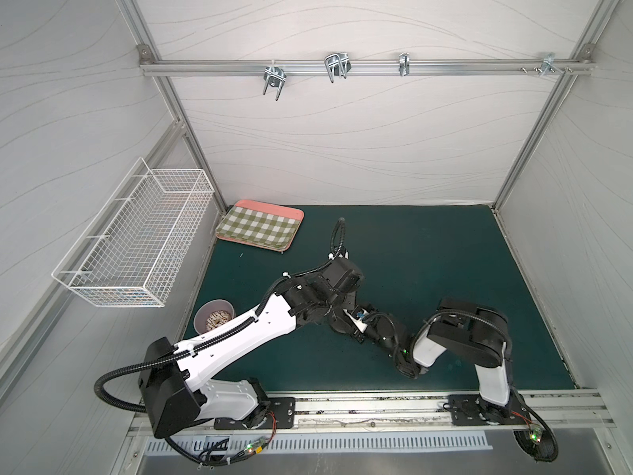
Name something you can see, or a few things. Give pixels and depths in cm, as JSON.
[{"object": "pink plastic tray", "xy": [259, 207], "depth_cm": 123.2}, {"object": "green white checkered cloth", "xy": [250, 226], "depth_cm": 116.2}, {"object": "aluminium base rail", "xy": [314, 412], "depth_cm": 76.9}]
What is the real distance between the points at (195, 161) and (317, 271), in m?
0.757
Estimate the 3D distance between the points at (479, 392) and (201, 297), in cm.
86.7
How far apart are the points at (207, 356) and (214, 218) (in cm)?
91.2
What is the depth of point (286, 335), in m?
0.515
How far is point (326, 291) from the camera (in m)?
0.569
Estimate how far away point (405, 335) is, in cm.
68.6
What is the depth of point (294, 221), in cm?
117.0
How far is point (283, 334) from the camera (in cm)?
51.3
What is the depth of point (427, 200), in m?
1.238
